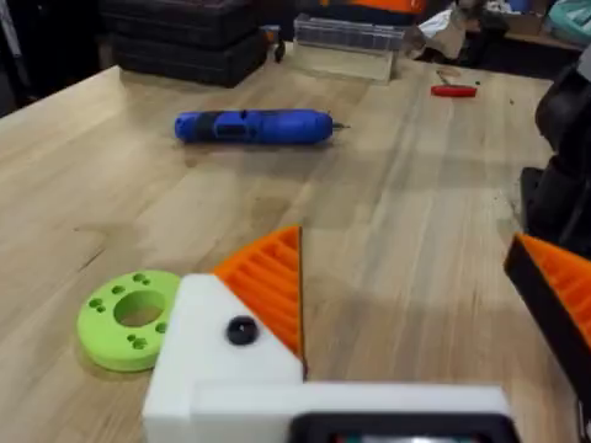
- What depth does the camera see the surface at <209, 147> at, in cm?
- The surface at <209, 147> is at a depth of 59.7 cm.
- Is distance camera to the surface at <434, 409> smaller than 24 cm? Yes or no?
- Yes.
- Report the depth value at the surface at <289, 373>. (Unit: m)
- The surface at <289, 373> has a depth from the camera of 0.118 m.
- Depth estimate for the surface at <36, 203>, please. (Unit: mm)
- The depth of the surface at <36, 203> is 483 mm.
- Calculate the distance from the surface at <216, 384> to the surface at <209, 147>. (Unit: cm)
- The distance of the surface at <216, 384> from the surface at <209, 147> is about 51.2 cm.
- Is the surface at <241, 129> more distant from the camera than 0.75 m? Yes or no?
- No.
